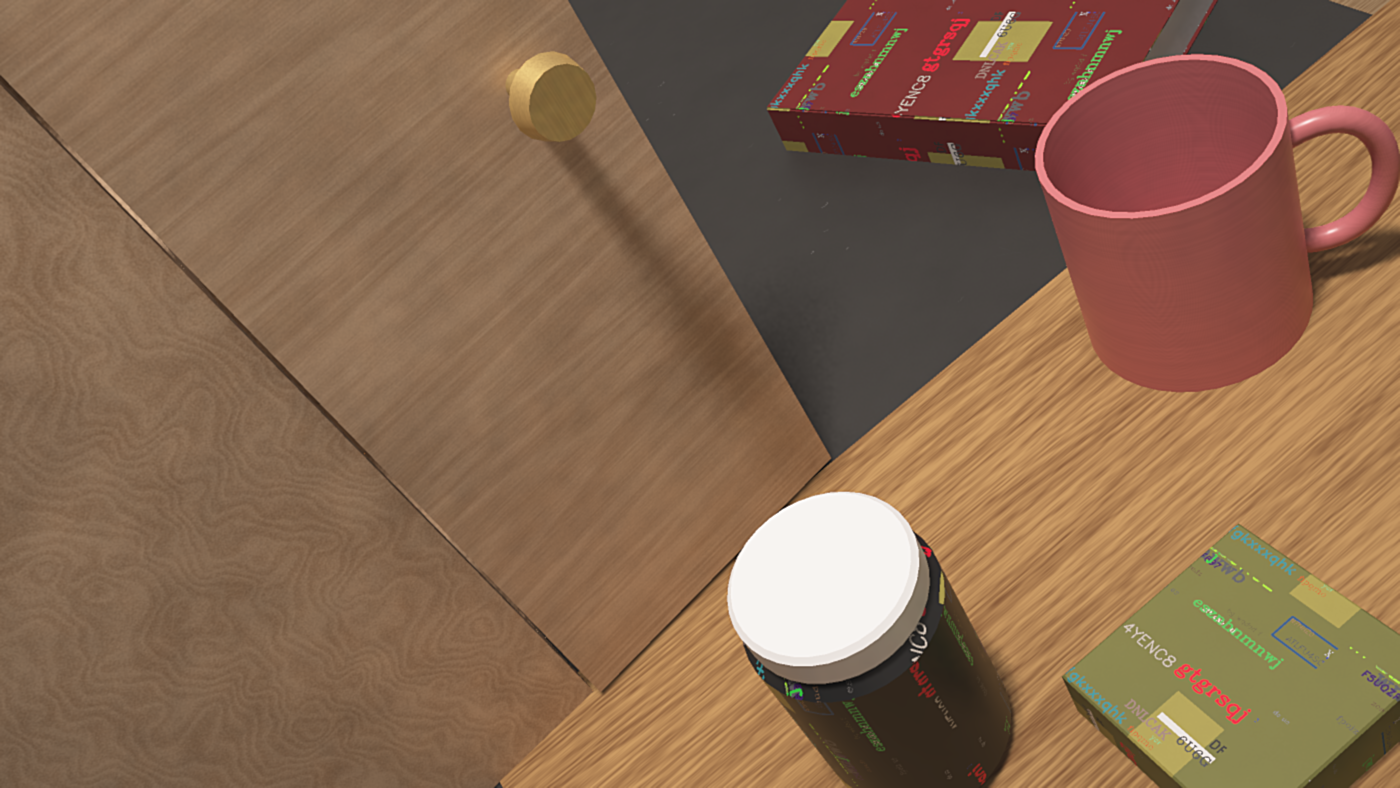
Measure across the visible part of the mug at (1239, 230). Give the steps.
Physical size ≈ 12.6 cm
Endpoints: (1184, 55), (1280, 358)
Size in the image = sqrt((1280 - 1184)^2 + (358 - 55)^2) = 318 px
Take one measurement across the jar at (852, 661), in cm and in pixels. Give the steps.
Physical size ≈ 6.5 cm
Endpoints: (779, 701), (961, 605)
Size in the image = sqrt((961 - 779)^2 + (701 - 605)^2) = 206 px
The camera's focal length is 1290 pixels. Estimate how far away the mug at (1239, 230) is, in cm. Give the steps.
Depth = focal length * physical size / size in the image = 1290 * 12.6 / 318 = 51.1 cm
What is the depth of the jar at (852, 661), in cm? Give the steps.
Depth = focal length * physical size / size in the image = 1290 * 6.5 / 206 = 40.7 cm
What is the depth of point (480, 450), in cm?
46.3
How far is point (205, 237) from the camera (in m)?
0.376
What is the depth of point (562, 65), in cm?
39.1
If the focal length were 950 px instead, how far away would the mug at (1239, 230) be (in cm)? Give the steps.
Depth = focal length * physical size / size in the image = 950 * 12.6 / 318 = 37.6 cm
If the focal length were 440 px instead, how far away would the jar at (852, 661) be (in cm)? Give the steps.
Depth = focal length * physical size / size in the image = 440 * 6.5 / 206 = 13.9 cm
